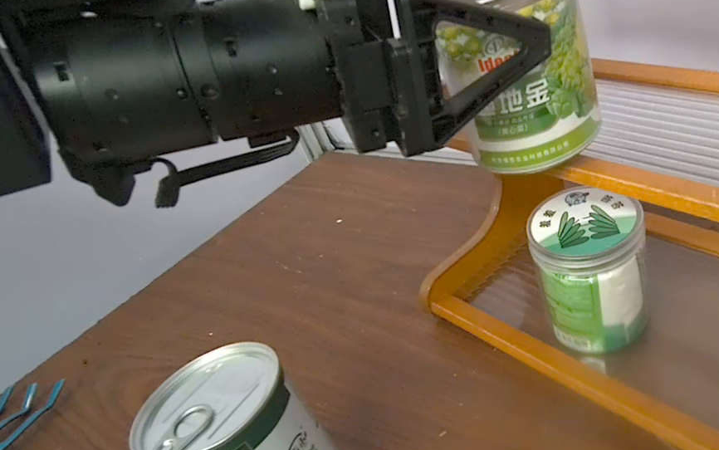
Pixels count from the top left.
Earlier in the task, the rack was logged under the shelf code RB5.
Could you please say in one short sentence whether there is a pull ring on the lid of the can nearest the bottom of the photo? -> Yes, the can's lid has a pull ring.
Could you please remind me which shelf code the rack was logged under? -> Shelf code RB5
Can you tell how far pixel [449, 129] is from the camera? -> ~28.1 cm
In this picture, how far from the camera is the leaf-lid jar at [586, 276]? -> ~34.3 cm
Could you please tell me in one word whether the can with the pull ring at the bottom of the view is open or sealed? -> Sealed
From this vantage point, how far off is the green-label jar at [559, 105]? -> ~28.8 cm
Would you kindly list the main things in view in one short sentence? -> I can see a black robot gripper, a green-labelled container, a clear jar with a leaf design on its lid, a can with a pull ring, an orange-framed rack, a brown table and some blue prongs.
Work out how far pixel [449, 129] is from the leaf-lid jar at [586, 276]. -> ~14.2 cm
